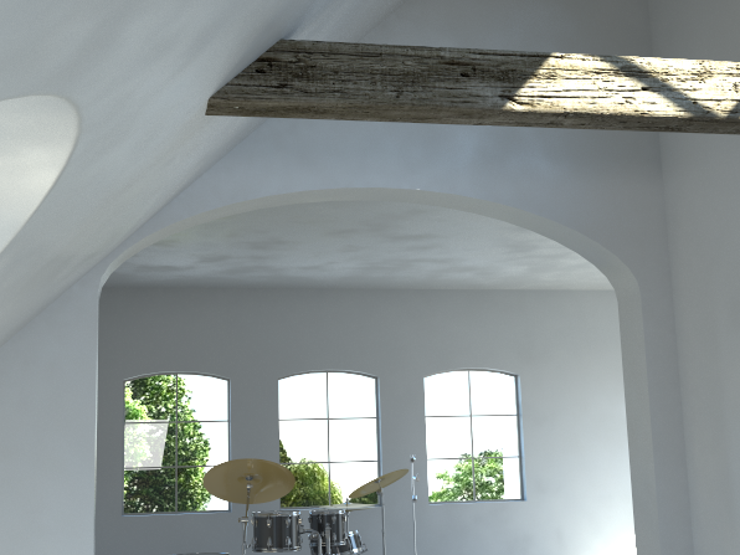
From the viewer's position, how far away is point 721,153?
4969mm

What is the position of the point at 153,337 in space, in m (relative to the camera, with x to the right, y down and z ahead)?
(-1.96, 0.54, 9.94)

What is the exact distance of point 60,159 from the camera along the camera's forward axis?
3056 mm

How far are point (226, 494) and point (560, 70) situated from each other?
452cm

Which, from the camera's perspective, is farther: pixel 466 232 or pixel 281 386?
pixel 281 386

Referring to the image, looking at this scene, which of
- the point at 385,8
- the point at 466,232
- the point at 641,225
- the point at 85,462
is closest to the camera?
the point at 85,462

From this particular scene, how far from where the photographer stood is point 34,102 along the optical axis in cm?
264

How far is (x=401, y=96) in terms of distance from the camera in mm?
3935

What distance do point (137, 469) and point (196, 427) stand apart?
636 mm

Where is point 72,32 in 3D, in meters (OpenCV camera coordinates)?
(-0.62, -0.51, 2.27)

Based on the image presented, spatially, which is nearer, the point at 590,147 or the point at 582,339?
the point at 590,147

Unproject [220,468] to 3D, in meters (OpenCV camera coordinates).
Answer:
(-0.99, 1.27, 7.33)

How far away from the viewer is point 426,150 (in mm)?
5267

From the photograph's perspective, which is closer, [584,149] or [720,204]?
[720,204]

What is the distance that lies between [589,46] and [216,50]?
9.11 feet

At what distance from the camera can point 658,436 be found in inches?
208

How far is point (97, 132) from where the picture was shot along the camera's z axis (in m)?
3.05

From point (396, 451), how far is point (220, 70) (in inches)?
279

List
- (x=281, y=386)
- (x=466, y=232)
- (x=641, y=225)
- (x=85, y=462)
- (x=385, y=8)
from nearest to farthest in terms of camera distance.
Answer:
(x=85, y=462) → (x=385, y=8) → (x=641, y=225) → (x=466, y=232) → (x=281, y=386)

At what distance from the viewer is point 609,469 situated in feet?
35.0

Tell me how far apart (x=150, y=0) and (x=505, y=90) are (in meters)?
1.84

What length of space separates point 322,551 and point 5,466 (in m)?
4.10

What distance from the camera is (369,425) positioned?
1034 centimetres
